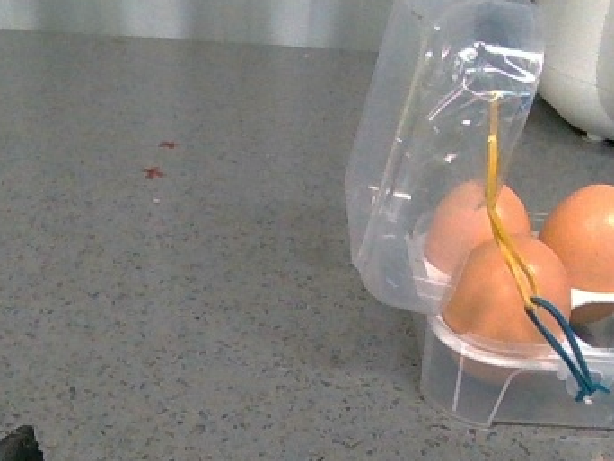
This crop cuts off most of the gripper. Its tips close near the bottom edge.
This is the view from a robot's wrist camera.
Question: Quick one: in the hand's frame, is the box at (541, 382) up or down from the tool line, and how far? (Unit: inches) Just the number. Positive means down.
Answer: 2.9

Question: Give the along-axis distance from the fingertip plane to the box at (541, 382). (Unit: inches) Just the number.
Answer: 4.5

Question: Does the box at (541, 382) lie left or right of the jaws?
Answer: right

